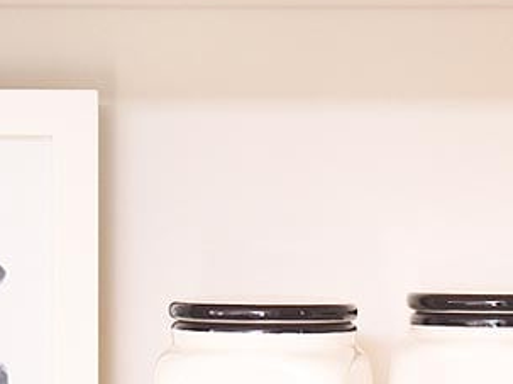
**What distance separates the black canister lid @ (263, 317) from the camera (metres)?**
1.33

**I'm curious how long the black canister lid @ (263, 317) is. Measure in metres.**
0.07

